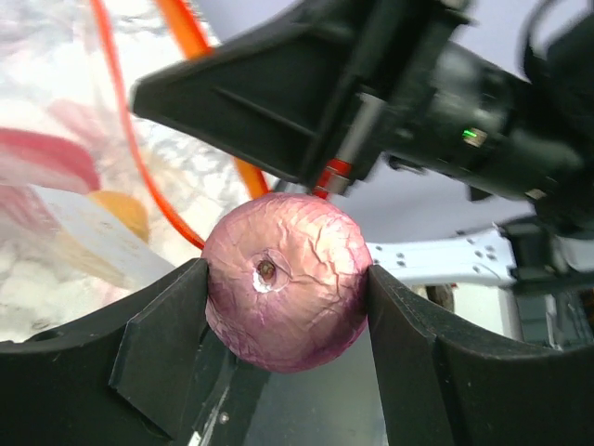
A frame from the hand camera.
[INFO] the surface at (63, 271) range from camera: 12.8 inches.
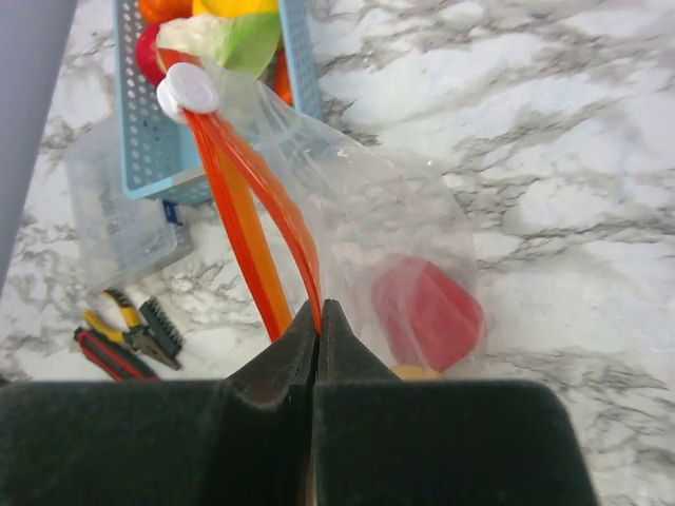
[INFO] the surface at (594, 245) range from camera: 12.9 inches.
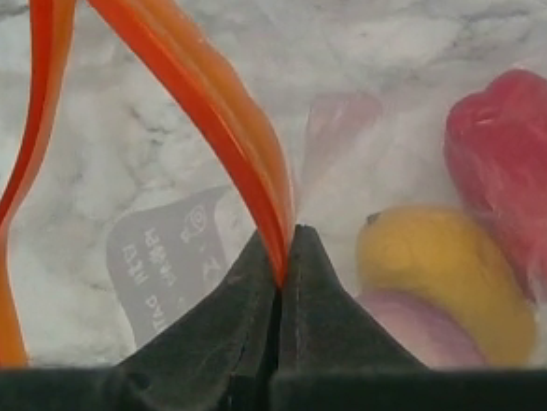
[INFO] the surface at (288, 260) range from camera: 4.9 inches.
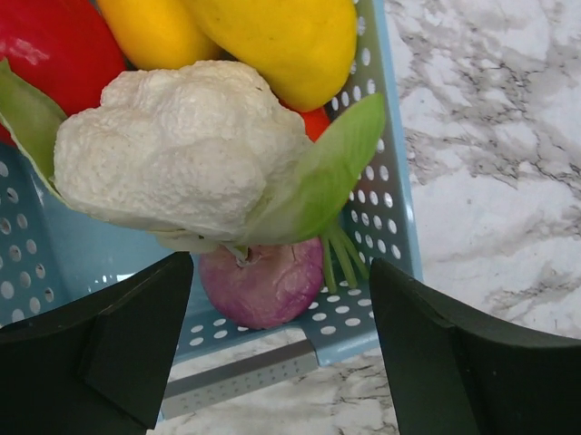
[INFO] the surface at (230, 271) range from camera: 7.6 inches.
